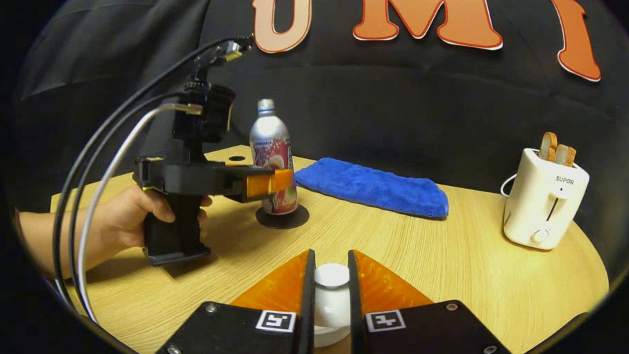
1. For this image, determine the depth of the spot at pixel (409, 96). (Unit: metres)
0.477 m
2. For this image, determine the depth of the spot at pixel (428, 244). (Unit: metres)
0.321 m
3. For this image, determine the depth of the spot at pixel (182, 271). (Unit: metres)
0.239 m
